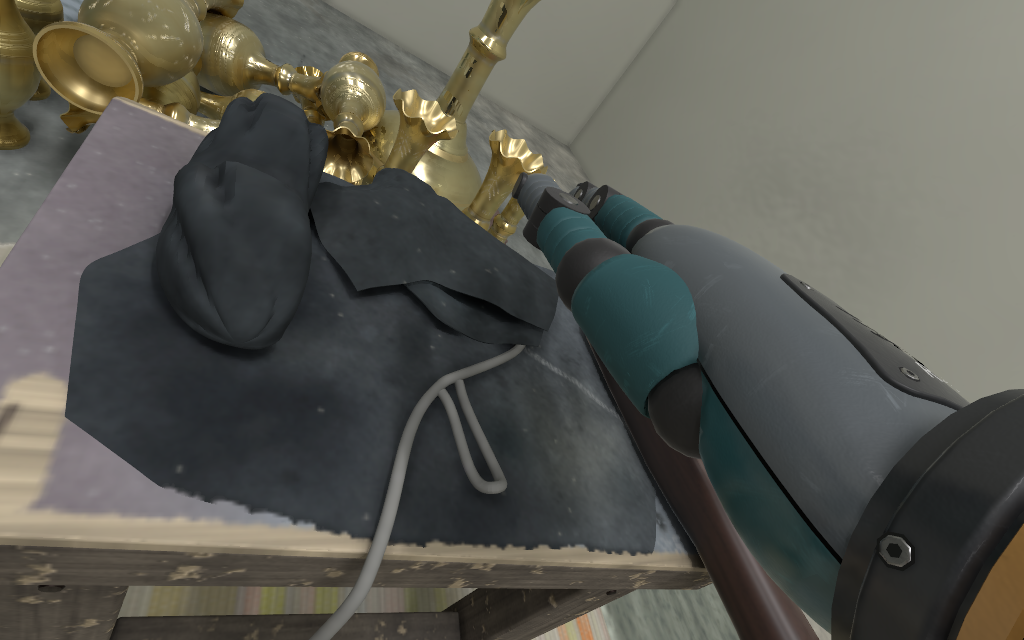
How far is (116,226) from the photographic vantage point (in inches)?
6.86

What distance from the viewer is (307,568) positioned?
15.2cm

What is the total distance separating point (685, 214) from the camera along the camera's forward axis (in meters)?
1.42

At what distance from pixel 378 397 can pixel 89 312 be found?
0.10 m

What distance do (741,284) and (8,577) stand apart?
195 millimetres

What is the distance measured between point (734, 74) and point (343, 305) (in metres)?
1.57

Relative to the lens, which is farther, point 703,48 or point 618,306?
point 703,48

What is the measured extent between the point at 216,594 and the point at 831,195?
132.0 cm

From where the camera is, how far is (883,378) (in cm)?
7.5

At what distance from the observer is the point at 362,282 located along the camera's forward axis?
217 millimetres

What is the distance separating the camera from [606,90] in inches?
72.55

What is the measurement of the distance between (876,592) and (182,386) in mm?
175

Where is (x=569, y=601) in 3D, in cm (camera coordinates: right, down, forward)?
(3.4, 16.4, 27.5)

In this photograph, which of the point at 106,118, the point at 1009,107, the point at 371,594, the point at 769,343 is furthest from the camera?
the point at 1009,107

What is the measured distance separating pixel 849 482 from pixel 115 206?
0.24m

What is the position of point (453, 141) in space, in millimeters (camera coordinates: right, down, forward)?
(-92, -281, 742)

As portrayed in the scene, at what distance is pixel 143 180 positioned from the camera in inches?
7.69

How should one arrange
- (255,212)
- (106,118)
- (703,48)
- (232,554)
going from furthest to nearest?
(703,48) > (106,118) > (255,212) > (232,554)

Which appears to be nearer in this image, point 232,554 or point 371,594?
point 232,554

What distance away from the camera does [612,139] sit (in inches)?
69.76

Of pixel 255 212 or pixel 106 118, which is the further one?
pixel 106 118

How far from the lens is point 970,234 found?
884 mm

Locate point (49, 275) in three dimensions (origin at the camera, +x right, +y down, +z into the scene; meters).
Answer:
(-0.147, -0.014, 0.149)
